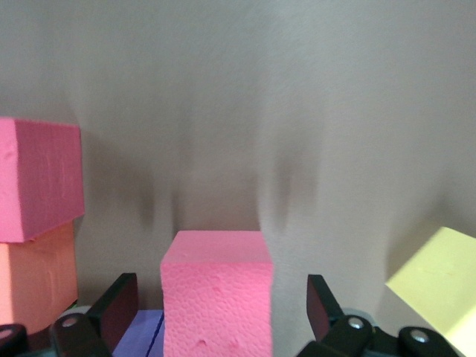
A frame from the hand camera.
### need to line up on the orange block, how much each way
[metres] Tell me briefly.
That's 0.109 metres to the left and 0.001 metres up.

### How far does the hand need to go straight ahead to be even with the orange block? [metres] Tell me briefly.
About 0.006 metres along the axis.

